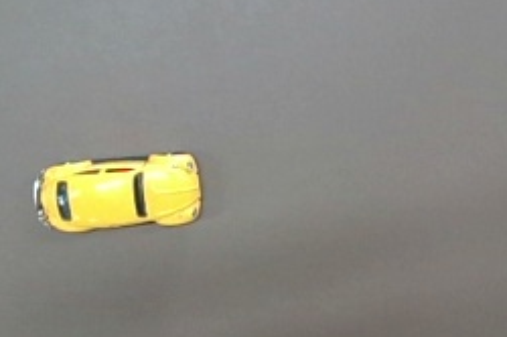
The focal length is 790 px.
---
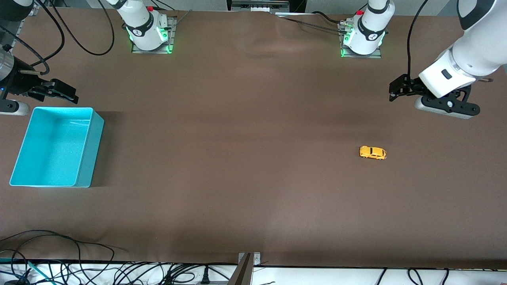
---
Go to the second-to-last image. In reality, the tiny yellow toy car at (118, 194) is 4.3cm wide.
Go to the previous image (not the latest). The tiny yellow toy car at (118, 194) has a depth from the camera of 50.6cm.
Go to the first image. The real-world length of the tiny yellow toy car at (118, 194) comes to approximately 11.0cm.
